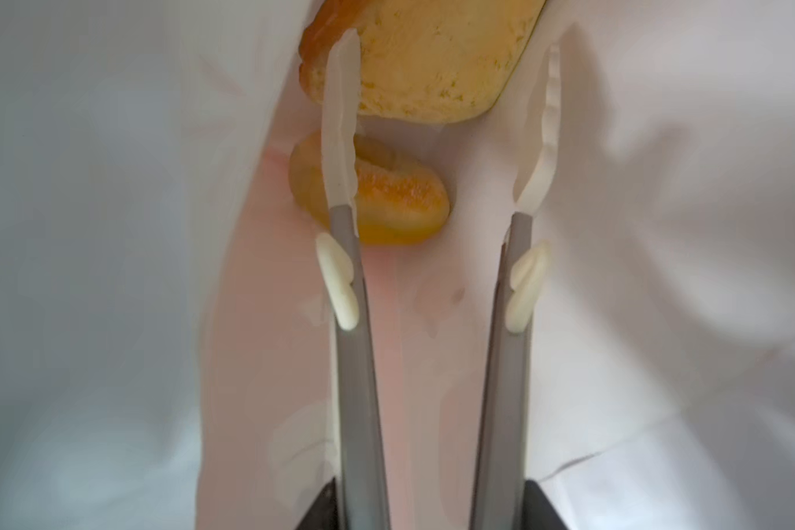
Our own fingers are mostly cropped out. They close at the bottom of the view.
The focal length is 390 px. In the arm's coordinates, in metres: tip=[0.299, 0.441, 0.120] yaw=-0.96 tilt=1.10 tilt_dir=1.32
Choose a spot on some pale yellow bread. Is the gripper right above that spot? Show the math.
Pale yellow bread: pixel (420, 206)
Where the gripper would land: (424, 499)
Error right in the picture ~ -0.073 m
Error up in the picture ~ 0.116 m
Picture right, in the arm's axes = (cos(yaw), sin(yaw)) = (cos(-0.96), sin(-0.96)) = (0.574, -0.819)
Picture up, in the arm's axes = (-sin(yaw), cos(yaw)) = (0.819, 0.574)
Move = error right * picture right + error up * picture up = -0.073 * (0.574, -0.819) + 0.116 * (0.819, 0.574) = (0.053, 0.126) m
New position = tip + move = (0.299, 0.441) + (0.053, 0.126) = (0.352, 0.567) m
Distance to move = sqrt(0.053**2 + 0.126**2) = 0.137 m
Lined up (within 0.02 m)? 0.137 >= 0.02, so no
